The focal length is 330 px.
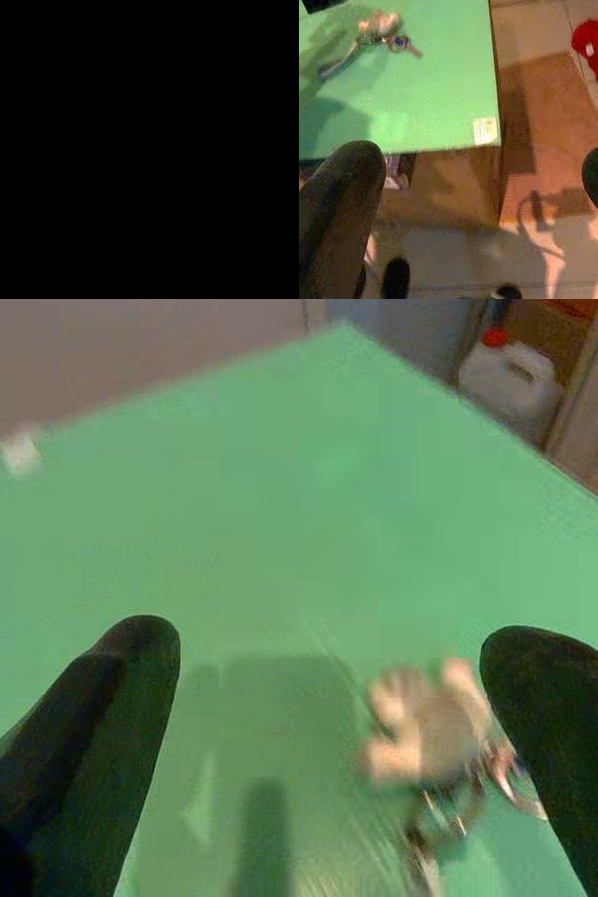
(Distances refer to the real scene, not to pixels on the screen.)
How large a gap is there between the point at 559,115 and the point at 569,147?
101 millimetres

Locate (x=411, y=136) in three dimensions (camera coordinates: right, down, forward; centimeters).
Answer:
(-3.8, -1.4, 34.4)

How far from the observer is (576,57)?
94.2 centimetres

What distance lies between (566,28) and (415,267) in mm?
824

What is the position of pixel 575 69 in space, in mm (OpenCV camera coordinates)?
(371, -233, 926)

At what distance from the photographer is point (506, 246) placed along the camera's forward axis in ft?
2.55

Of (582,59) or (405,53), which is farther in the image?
(582,59)

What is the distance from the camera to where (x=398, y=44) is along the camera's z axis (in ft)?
1.33

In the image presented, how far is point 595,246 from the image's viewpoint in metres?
0.73

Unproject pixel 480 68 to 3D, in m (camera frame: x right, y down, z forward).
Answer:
(0.036, -0.092, 0.368)

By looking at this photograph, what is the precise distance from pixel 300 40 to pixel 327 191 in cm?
43.9

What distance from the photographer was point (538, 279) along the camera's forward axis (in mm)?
734

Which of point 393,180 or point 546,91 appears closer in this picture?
point 393,180

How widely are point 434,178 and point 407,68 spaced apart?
0.17 m

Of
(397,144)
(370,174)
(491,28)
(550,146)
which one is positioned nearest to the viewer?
(370,174)

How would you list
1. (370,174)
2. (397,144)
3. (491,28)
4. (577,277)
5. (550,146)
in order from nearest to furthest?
(370,174) → (397,144) → (491,28) → (577,277) → (550,146)

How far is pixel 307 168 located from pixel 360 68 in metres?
0.13

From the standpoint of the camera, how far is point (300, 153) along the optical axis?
359 mm

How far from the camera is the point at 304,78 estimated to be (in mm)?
410

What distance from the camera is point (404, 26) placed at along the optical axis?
16.57 inches

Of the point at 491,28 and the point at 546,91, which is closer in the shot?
the point at 491,28

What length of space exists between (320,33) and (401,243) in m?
0.56

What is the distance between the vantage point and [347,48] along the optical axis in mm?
421
